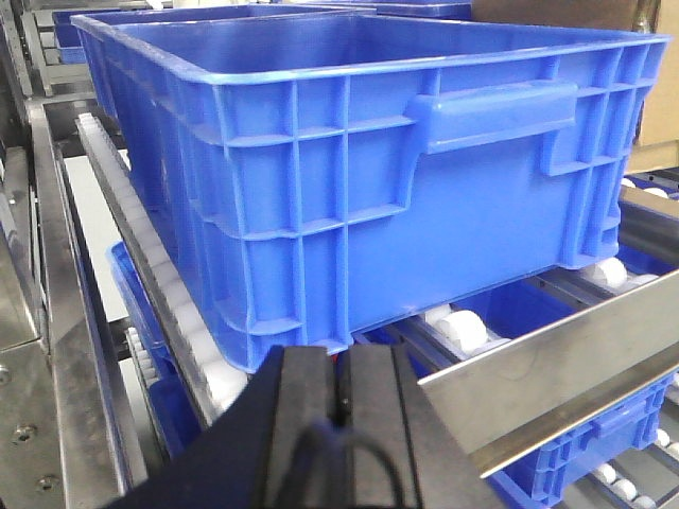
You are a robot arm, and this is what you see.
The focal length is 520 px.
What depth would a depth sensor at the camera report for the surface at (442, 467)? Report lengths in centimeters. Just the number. 7.5
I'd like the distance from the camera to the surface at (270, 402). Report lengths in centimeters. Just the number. 9.0
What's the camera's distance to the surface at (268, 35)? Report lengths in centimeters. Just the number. 66.0
